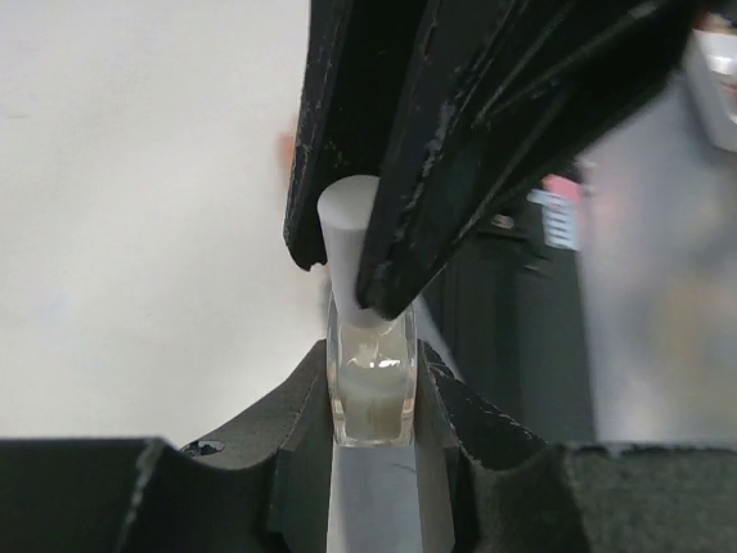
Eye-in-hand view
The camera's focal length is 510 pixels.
[INFO] range to the spot at pixel (513, 14) (millimeters): 74
[INFO] the spot at pixel (544, 377) or the spot at pixel (666, 5) farther away: spot at pixel (544, 377)
[INFO] the spot at pixel (656, 297) depth estimate (millimeters): 495
